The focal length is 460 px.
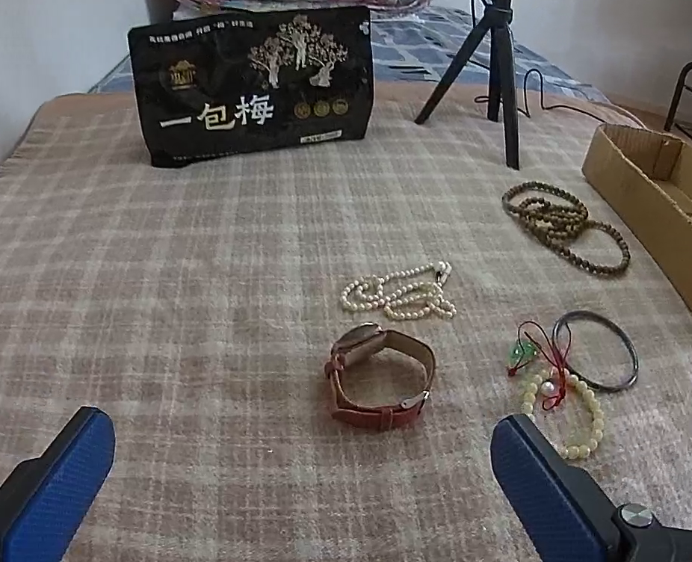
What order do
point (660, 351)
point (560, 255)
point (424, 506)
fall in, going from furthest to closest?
point (560, 255) → point (660, 351) → point (424, 506)

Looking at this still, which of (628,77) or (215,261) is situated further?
(628,77)

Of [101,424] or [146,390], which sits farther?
[146,390]

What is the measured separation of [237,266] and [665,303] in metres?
0.347

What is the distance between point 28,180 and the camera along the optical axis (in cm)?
39.3

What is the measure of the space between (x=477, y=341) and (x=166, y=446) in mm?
192

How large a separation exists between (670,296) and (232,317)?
356 millimetres

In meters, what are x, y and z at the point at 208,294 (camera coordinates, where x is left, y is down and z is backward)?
(0.090, 0.009, -0.293)

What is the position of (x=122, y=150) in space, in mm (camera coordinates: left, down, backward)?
(237, -142, -440)

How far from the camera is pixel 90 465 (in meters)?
0.087

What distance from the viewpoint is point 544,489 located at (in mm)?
83

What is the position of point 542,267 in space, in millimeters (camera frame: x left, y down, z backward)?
(-155, -11, -340)

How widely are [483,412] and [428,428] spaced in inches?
1.35

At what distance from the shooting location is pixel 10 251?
12.17 inches

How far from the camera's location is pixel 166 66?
0.365 m

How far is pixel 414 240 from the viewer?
0.354 m

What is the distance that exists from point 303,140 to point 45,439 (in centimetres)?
36.4

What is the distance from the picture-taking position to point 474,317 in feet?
0.970

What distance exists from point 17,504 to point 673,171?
0.659m

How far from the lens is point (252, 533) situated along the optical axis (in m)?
0.186

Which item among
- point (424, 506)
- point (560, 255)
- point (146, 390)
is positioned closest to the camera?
point (424, 506)

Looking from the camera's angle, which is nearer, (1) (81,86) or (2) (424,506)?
(2) (424,506)

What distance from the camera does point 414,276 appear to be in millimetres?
323
